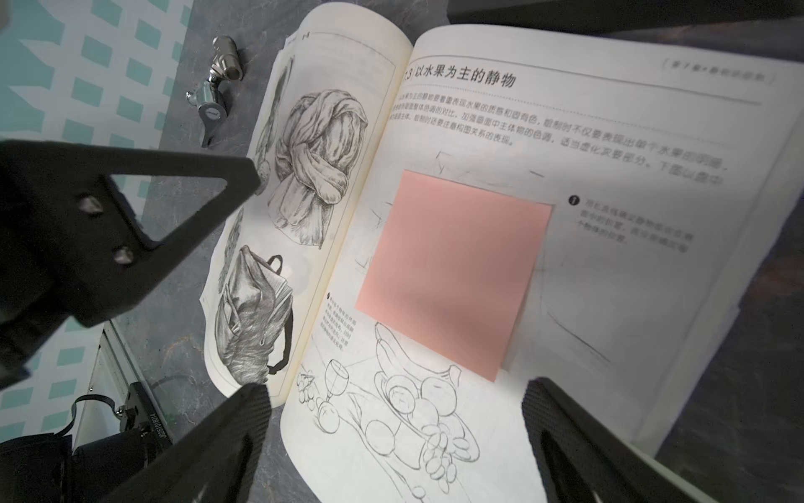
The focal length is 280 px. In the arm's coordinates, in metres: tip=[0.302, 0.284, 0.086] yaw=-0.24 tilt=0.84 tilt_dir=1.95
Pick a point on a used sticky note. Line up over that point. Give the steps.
Used sticky note: at (452, 270)
Spot straight below the gripper: (461, 369)
Error right in the image ≈ -0.002 m
Error up in the image ≈ 0.048 m
Image right, in the arm's axes = (cos(yaw), sin(yaw)) = (cos(-0.24), sin(-0.24)) = (0.971, -0.238)
Image up, in the arm's axes = (-sin(yaw), cos(yaw)) = (0.238, 0.971)
Move = error right · image right + error up · image up = -0.002 · (0.971, -0.238) + 0.048 · (0.238, 0.971) = (0.009, 0.047) m
New position = tip + move = (0.302, 0.284) + (0.009, 0.047) = (0.311, 0.331) m
Length of the move = √(0.009² + 0.047²) = 0.048 m
Lined up to begin with (within 0.02 m)? 0.048 ≥ 0.02, so no
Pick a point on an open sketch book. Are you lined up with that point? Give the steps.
Open sketch book: at (609, 130)
Spot straight below the gripper: (461, 369)
Error right in the image ≈ 0.072 m
Error up in the image ≈ 0.101 m
Image right, in the arm's axes = (cos(yaw), sin(yaw)) = (cos(-0.24), sin(-0.24)) = (0.971, -0.238)
Image up, in the arm's axes = (-sin(yaw), cos(yaw)) = (0.238, 0.971)
Move = error right · image right + error up · image up = 0.072 · (0.971, -0.238) + 0.101 · (0.238, 0.971) = (0.094, 0.081) m
New position = tip + move = (0.302, 0.284) + (0.094, 0.081) = (0.396, 0.365) m
Length of the move = √(0.094² + 0.081²) = 0.124 m
Lined up (within 0.02 m)? 0.124 ≥ 0.02, so no
